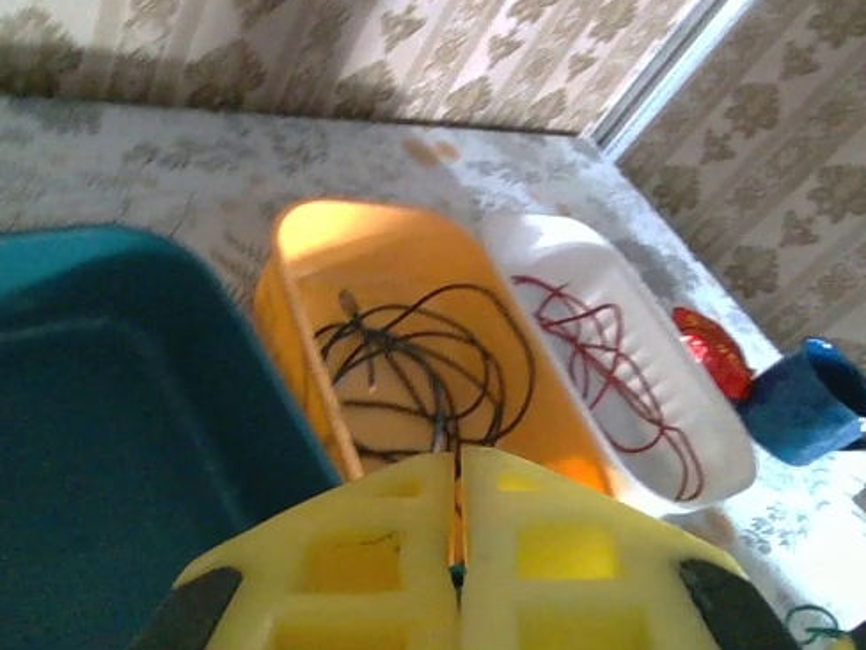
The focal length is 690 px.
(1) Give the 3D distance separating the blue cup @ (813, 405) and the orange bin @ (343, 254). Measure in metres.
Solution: 0.414 m or so.
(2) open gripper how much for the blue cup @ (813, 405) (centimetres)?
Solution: 11.5 cm or so.
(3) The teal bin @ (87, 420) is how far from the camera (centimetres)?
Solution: The depth is 32.2 cm.
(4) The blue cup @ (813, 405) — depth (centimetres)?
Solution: The camera is 57.5 cm from the blue cup @ (813, 405).
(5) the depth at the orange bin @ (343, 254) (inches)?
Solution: Maybe 18.2 in.
